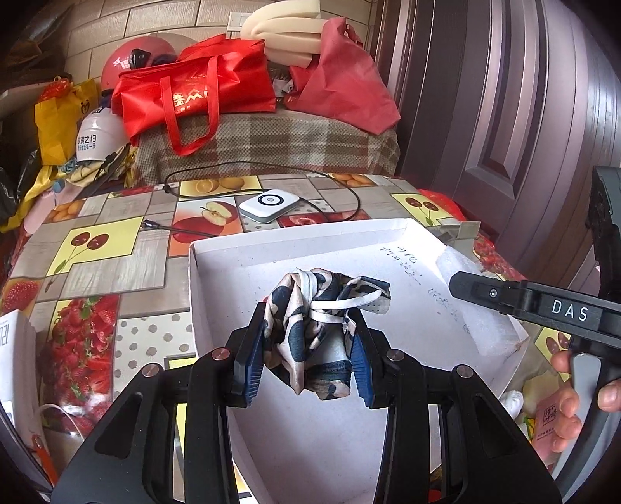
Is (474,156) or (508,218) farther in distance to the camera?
(474,156)

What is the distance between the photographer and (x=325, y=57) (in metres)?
0.43

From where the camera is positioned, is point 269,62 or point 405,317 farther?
point 269,62

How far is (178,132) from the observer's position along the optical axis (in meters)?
0.42

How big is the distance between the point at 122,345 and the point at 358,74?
710 mm

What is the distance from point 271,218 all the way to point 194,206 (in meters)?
0.14

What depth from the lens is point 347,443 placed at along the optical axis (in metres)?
0.13

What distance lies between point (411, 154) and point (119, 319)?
81.3cm

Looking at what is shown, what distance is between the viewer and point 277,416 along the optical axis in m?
0.14

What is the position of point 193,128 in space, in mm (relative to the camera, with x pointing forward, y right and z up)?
(440, -256, 282)

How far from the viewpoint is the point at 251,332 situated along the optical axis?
0.287 feet

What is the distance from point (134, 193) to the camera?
358mm

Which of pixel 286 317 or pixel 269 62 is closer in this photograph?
pixel 286 317

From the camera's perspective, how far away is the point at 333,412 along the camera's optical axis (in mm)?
146

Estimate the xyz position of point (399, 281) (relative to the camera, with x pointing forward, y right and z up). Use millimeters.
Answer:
(274, 112, -33)

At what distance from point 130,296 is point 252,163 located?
452 mm

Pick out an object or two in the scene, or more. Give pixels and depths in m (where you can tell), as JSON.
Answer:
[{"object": "crumpled patterned cloth", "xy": [311, 318], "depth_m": 0.100}, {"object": "fruit-patterned cloth", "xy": [97, 248]}, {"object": "white cardboard box lid", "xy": [217, 310], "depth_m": 0.202}, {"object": "foam sheet", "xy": [477, 306]}]

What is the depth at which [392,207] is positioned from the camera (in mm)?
442
